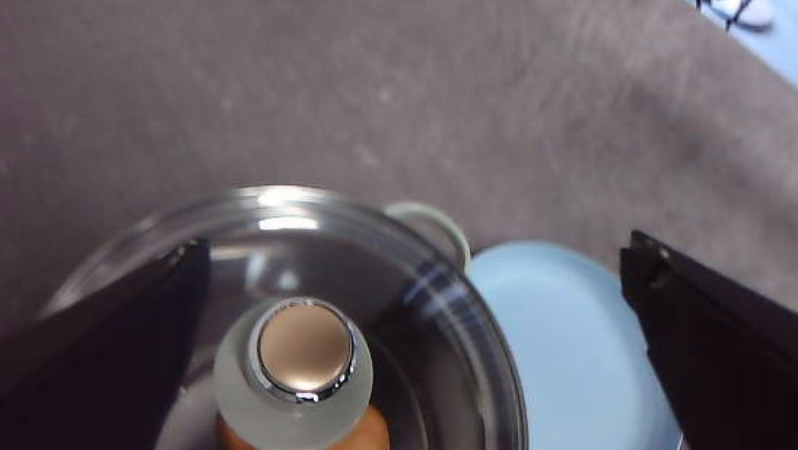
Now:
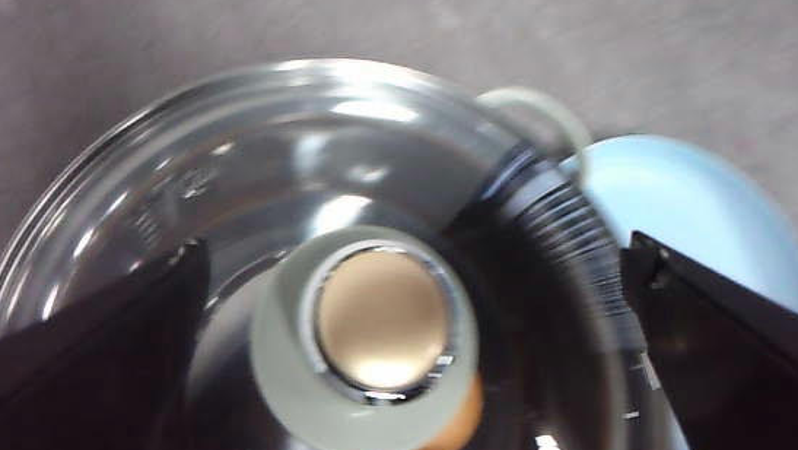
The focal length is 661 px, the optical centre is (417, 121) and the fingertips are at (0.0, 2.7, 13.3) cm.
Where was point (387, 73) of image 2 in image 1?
[315, 196]
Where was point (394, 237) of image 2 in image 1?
[314, 298]
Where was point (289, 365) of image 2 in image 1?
[242, 392]
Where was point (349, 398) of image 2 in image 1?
[287, 402]
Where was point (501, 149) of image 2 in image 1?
[402, 246]
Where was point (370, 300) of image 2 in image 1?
[298, 335]
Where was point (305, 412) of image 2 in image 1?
[257, 424]
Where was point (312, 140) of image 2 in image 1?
[256, 253]
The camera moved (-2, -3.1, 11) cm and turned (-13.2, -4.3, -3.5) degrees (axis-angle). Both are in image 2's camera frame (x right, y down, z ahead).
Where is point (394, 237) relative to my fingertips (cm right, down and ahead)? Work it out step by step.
Match in image 1: (314, 298)
Lens distortion: small
With the camera's turn undone = (314, 298) rotated by (13.2, 4.3, 3.5) degrees = (361, 136)
Parallax in y = 136 - 237 = -101 px
Pixels from centre = 136 - 121 = 15 px
Depth = (focal length * move down - pixels from centre * move ahead) / parallax = (661 * (-3.1) - 15 * 11) / (-101) = (-2049.1 - 165) / (-101) = -2214.1 / (-101) = 21.9 cm
Right of the camera = (x - centre x) * depth / focal length = (394 - 417) * 21.9 / 661 = -0.8 cm
Down from the camera = (y - centre y) * depth / focal length = (237 - 121) * 21.9 / 661 = 3.8 cm
From the fingertips = (right, down, depth) - fingertips = (-0.8, 3.8, 21.9) - (0.0, 2.7, 13.3) = (-0.8, 1.1, 8.6) cm
Would the fingertips close on that exact spot? no
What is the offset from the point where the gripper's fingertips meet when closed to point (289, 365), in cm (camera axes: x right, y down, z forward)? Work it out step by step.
Match in image 1: (242, 392)
Lens distortion: small
With the camera's turn undone = (242, 392) rotated by (13.2, 4.3, 3.5) degrees = (293, 215)
Parallax in y = 215 - 365 = -150 px
Pixels from centre = 215 - 121 = 94 px
Depth = (focal length * move down - pixels from centre * move ahead) / parallax = (661 * (-3.1) - 94 * 11) / (-150) = (-2049.1 - 1034) / (-150) = -3083.1 / (-150) = 20.6 cm
Right of the camera = (x - centre x) * depth / focal length = (289 - 417) * 20.6 / 661 = -4.0 cm
Down from the camera = (y - centre y) * depth / focal length = (365 - 121) * 20.6 / 661 = 7.6 cm
From the fingertips = (right, down, depth) - fingertips = (-4.0, 7.6, 20.6) - (0.0, 2.7, 13.3) = (-4.0, 4.9, 7.3) cm
Would the fingertips close on that exact spot? no
